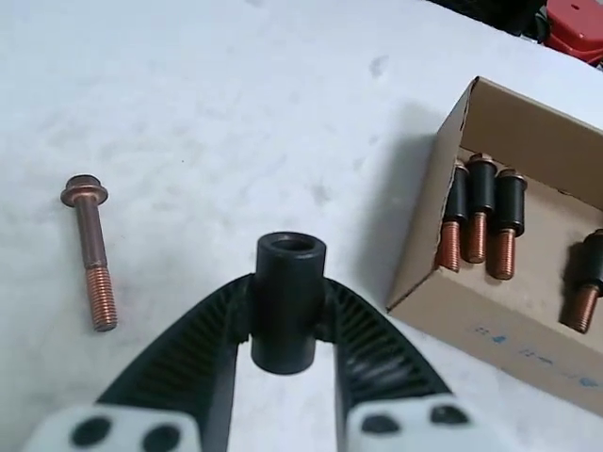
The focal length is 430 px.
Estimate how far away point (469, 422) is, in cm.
7.6
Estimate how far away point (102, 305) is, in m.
0.18
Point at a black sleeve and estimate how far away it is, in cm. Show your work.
Location: (291, 277)
Edges: (252, 302), (323, 304)
Span in the image = √((323 − 252)² + (304 − 302)²) = 71 px
Physical span ≈ 2.0 cm
Depth = focal length × physical span ÷ span in the image = 430 × 2.0 ÷ 71 = 12.1 cm
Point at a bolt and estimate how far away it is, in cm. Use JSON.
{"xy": [89, 250], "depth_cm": 19.2}
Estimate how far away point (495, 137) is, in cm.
25.4
